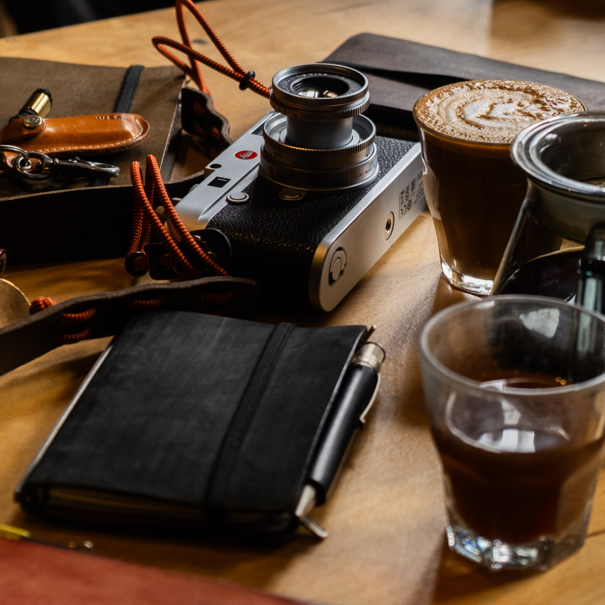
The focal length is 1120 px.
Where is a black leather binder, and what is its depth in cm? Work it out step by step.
Pixel: (195, 425)
Opposite edges: (16, 490), (366, 345)
Apparent size = √((366 − 16)² + (490 − 345)²) = 379 px
Real size ≈ 12.6 cm
Depth = focal length × real size ÷ apparent size = 1120 × 12.6 ÷ 379 = 37.2 cm
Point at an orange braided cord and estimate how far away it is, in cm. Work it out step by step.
Pixel: (173, 218)
Opposite edges: (132, 163), (203, 275)
Apparent size = √((203 − 132)² + (275 − 163)²) = 133 px
Real size ≈ 5.4 cm
Depth = focal length × real size ÷ apparent size = 1120 × 5.4 ÷ 133 = 45.5 cm
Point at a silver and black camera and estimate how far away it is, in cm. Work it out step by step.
Pixel: (310, 189)
Opposite edges: (261, 294), (366, 80)
Apparent size = √((366 − 261)² + (294 − 80)²) = 238 px
Real size ≈ 9.9 cm
Depth = focal length × real size ÷ apparent size = 1120 × 9.9 ÷ 238 = 46.6 cm
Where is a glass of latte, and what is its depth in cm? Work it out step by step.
Pixel: (479, 169)
Opposite edges: (457, 287), (495, 80)
Apparent size = √((495 − 457)² + (287 − 80)²) = 210 px
Real size ≈ 8.4 cm
Depth = focal length × real size ÷ apparent size = 1120 × 8.4 ÷ 210 = 44.8 cm
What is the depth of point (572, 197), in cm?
36.3
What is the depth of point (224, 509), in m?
0.35
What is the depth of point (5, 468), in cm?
38.7
